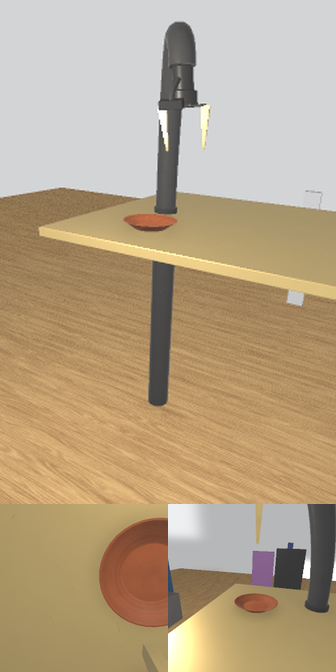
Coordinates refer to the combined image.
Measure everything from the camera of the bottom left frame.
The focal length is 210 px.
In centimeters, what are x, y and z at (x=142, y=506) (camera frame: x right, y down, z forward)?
(9.0, -12.5, 32.1)

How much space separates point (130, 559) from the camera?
0.341 meters

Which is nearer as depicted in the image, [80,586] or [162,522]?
[162,522]

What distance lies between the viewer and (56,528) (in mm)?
345

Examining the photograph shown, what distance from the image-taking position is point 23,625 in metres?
0.401

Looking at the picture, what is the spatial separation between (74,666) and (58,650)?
4.6 cm

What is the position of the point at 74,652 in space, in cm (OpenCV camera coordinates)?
(-1.8, 12.4, 40.4)

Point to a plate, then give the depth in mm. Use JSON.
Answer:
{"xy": [156, 572], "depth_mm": 342}

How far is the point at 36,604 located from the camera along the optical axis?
38.6 centimetres

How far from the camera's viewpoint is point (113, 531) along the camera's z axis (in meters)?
0.336

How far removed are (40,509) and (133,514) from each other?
0.148 m

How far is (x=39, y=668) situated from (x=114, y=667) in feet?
0.484

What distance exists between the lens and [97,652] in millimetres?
399

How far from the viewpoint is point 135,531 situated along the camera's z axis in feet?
1.030

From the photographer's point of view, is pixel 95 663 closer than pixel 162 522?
No

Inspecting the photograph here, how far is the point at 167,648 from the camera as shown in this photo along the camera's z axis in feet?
1.248

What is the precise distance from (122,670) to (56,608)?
17.5cm
